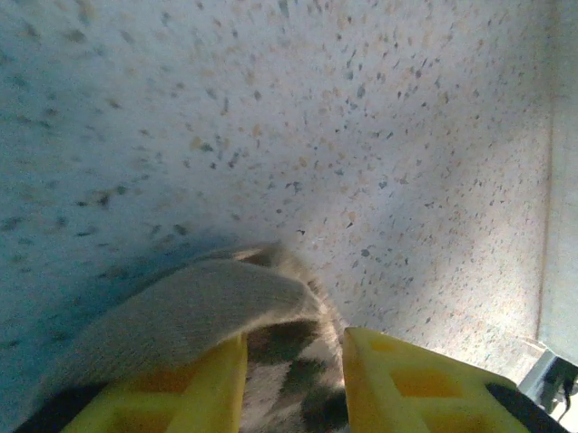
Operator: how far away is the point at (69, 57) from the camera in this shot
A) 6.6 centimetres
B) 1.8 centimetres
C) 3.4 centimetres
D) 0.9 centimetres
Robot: A) 6.6 centimetres
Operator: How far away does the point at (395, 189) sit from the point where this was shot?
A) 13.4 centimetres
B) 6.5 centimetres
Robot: A) 13.4 centimetres
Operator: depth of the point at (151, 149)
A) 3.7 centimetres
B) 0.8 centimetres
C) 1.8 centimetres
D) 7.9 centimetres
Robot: D) 7.9 centimetres
